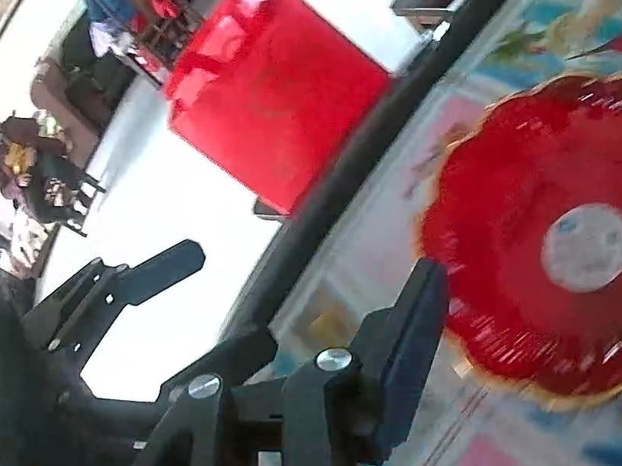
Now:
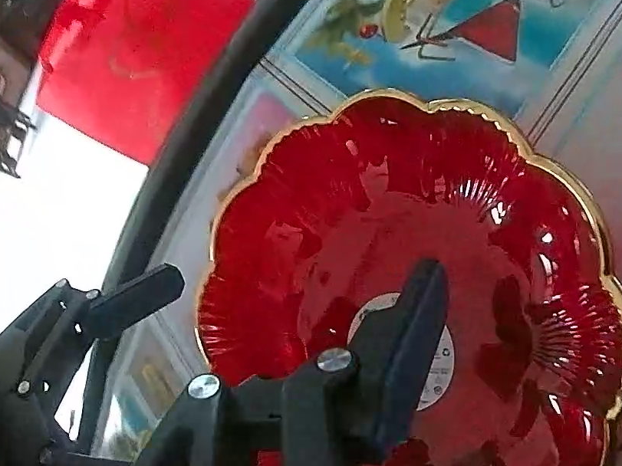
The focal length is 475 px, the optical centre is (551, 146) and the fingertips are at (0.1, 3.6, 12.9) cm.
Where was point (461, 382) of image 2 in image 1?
out of view
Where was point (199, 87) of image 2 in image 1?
[383, 96]
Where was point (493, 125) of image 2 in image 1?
out of view
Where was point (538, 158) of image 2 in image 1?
out of view
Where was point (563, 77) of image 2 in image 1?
out of view
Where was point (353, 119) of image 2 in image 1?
[553, 92]
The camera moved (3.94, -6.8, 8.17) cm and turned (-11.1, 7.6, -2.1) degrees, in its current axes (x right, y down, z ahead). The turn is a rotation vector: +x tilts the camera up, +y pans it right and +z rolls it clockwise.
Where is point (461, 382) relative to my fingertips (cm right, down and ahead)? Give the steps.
In image 1: out of view, so can't triangulate
Depth by eye ≈ 14.3 cm
Right of the camera ≈ -3.0 cm
Down from the camera ≈ 7.9 cm
From the fingertips = (right, down, depth) - fingertips = (-3.0, 7.9, 14.3) - (0.1, 3.6, 12.9) = (-3.1, 4.3, 1.4) cm
Between the fingers? no
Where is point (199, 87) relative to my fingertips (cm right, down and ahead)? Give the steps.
In image 1: (383, 96)
Lens distortion: too large to triangulate
Depth by eye ≈ 21.0 cm
Right of the camera ≈ -19.7 cm
Down from the camera ≈ -3.3 cm
From the fingertips = (right, down, depth) - fingertips = (-19.7, -3.3, 21.0) - (0.1, 3.6, 12.9) = (-19.8, -6.9, 8.1) cm
Between the fingers? no
